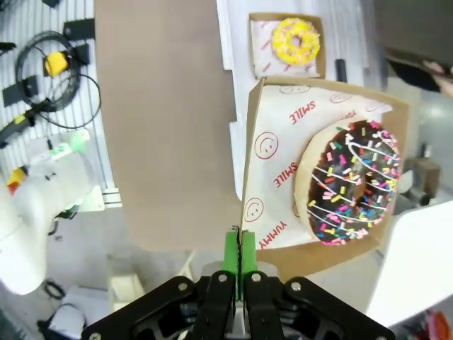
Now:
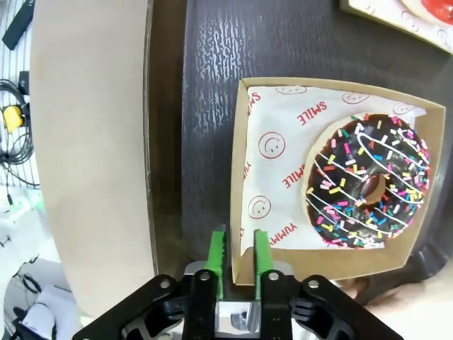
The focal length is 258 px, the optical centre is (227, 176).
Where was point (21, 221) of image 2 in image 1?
[64, 161]
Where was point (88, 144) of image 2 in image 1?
[156, 45]
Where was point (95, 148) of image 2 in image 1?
[163, 48]
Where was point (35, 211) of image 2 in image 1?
[77, 154]
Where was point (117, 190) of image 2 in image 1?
[184, 82]
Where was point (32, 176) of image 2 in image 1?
[74, 119]
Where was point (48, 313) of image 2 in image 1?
[76, 313]
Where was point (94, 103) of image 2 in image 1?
[162, 13]
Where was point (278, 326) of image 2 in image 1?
on the gripper
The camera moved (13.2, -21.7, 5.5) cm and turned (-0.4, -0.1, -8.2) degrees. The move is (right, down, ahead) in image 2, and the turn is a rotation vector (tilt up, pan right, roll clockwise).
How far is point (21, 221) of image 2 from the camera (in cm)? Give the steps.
Match in image 1: (64, 161)
Lens distortion: too large to triangulate
Depth by eye: about 50.7 cm
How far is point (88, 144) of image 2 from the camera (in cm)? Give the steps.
Match in image 1: (156, 45)
Lens distortion: too large to triangulate
Depth by eye: about 38.1 cm
